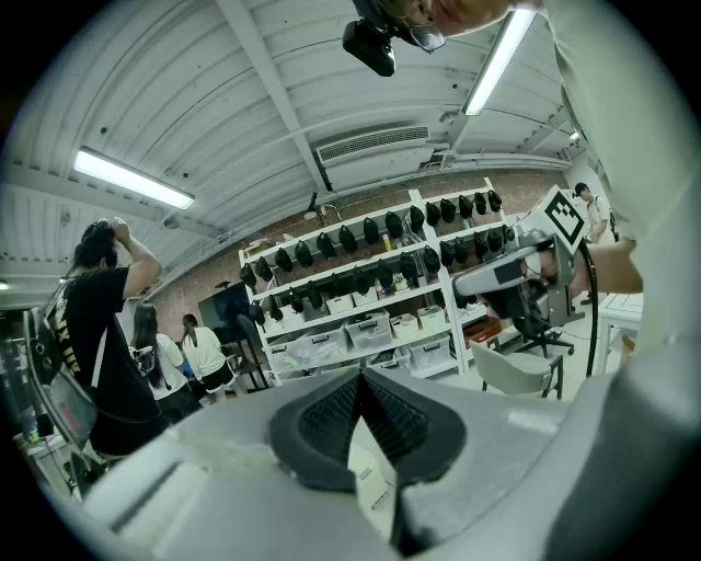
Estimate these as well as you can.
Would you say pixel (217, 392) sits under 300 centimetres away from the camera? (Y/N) Y
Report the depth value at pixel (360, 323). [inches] about 58.2 inches
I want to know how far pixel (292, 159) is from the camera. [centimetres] about 162.7 centimetres
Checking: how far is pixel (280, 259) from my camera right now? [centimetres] about 150.0 centimetres
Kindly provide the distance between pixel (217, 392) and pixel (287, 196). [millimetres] about 2854 millimetres
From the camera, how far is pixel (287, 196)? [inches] about 89.8 inches
